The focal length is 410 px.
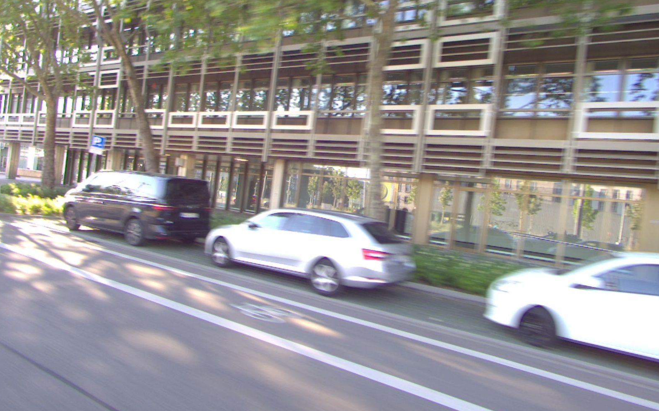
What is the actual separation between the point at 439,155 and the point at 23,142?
105 ft

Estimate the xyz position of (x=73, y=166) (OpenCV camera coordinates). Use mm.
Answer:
(-22290, -3274, 35835)

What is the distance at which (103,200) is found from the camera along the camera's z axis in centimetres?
1136

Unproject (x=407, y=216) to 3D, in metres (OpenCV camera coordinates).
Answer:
(4.86, 0.64, 25.48)

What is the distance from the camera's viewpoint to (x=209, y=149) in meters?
23.1

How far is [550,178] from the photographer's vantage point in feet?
47.7

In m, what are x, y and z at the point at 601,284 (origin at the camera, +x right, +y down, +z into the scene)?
(3.61, 1.01, 5.45)

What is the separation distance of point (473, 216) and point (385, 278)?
705 inches

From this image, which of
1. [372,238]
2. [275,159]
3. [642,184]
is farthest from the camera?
[275,159]

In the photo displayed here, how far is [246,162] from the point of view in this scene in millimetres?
24819

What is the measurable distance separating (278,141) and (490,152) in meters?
10.0

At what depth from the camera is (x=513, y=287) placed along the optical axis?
6.11 m

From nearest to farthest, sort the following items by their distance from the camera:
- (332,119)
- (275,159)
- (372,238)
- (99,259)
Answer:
(372,238) → (99,259) → (332,119) → (275,159)

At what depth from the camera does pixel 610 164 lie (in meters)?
13.5

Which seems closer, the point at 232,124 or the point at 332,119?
the point at 332,119

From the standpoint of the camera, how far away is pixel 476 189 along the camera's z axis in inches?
621

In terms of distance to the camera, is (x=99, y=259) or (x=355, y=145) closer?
(x=99, y=259)

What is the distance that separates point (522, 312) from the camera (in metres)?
5.96

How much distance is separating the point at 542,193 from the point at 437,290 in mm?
8130

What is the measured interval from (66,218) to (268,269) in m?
7.85

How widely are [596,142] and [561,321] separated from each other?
9235 mm

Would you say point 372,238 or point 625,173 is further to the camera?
point 625,173

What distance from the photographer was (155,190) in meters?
10.3
